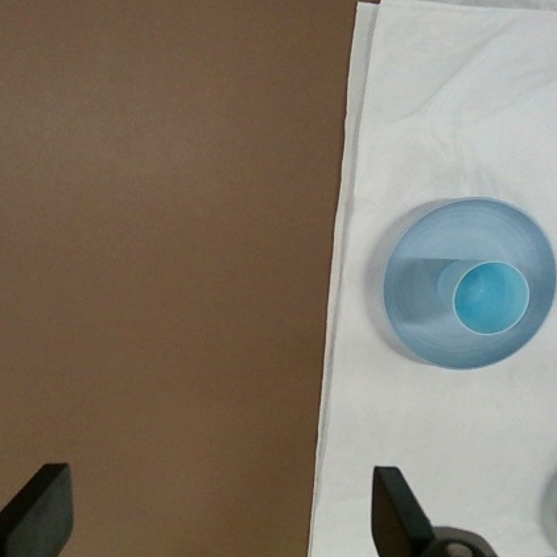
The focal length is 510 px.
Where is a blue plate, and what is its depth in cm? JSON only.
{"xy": [467, 227], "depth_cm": 57.8}
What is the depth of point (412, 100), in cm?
55.5
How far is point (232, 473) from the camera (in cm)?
64.7
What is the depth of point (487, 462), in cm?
63.8
